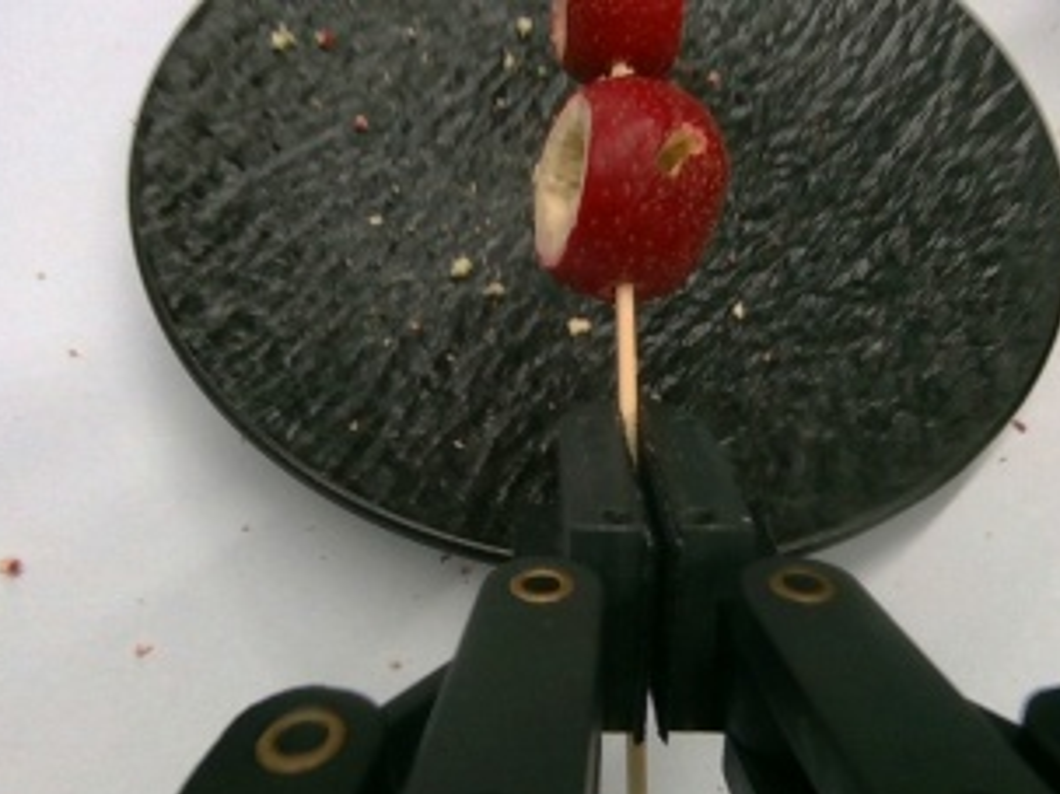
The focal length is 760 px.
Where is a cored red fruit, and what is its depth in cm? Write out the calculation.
Location: (634, 162)
Opposite edges: (631, 78), (631, 281)
Size in the image = 281 - 78 = 203 px
Physical size ≈ 2.5 cm
Distance = focal length × physical size / size in the image = 760 × 2.5 / 203 = 9.4 cm
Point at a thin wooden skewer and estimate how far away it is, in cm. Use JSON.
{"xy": [624, 288], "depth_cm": 10.5}
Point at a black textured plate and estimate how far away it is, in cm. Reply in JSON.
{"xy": [851, 341], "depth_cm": 16.1}
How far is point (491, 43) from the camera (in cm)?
19.7
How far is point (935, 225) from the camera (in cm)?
17.3
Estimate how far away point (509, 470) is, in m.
0.140
